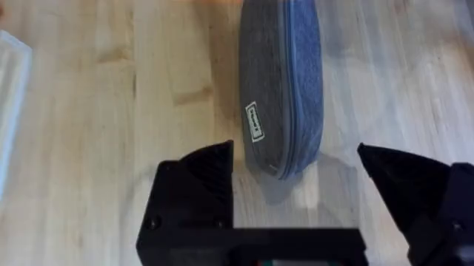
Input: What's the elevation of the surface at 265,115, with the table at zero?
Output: 0.068 metres
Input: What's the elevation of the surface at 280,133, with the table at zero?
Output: 0.082 metres
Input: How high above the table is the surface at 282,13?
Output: 0.099 metres
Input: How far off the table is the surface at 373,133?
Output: 0.000 metres
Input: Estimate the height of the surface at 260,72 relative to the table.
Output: 0.069 metres
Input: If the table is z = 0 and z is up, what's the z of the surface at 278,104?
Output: 0.088 metres
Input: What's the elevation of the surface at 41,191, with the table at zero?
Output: 0.000 metres
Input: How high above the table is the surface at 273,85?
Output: 0.085 metres
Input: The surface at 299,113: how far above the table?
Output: 0.088 metres
